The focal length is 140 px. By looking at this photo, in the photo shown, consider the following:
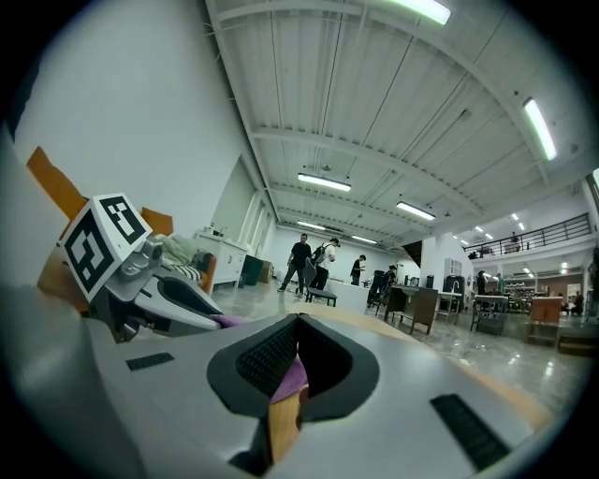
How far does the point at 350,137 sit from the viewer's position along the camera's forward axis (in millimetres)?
1967

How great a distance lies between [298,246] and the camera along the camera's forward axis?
3.498 m

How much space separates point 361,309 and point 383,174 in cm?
288.5

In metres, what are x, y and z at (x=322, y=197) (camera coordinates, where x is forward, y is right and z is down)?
(3.899, 0.672, -1.325)

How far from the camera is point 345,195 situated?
3.683 metres

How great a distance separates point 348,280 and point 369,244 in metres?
1.468

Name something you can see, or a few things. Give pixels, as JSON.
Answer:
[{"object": "cloth", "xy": [290, 379]}]

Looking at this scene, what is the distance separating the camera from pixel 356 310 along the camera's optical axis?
2.716 metres

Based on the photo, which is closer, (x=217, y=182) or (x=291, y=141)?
(x=217, y=182)

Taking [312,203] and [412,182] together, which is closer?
[412,182]

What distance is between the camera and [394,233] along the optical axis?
14.989 ft

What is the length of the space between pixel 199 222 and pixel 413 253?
6379 mm

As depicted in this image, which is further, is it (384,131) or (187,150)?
(384,131)

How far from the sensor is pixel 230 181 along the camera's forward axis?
253.0cm

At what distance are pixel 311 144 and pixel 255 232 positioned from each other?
3172mm

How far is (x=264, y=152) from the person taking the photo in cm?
276.7

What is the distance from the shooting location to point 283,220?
510.0cm

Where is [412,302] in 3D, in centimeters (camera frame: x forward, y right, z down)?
(191.8, 192.4, 99.5)
